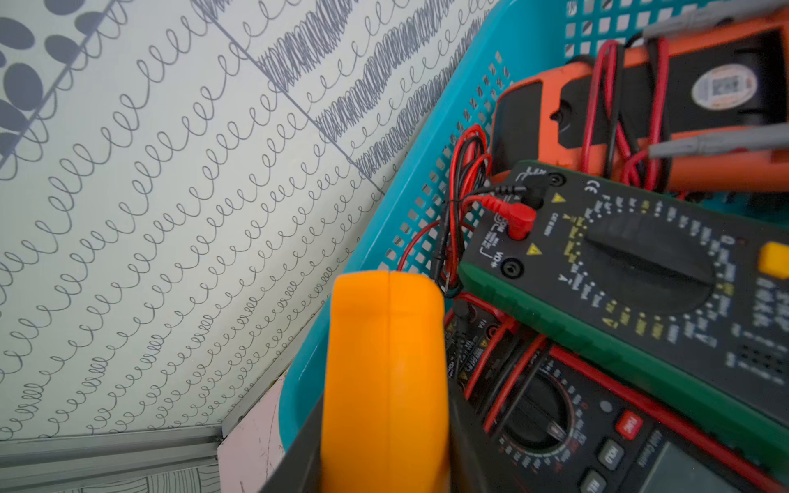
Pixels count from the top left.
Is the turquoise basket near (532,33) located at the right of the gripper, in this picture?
yes
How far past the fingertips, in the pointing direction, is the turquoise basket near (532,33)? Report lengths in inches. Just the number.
8.0
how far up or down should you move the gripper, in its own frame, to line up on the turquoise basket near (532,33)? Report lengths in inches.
5.0 up
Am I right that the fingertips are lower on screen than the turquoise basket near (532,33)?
yes
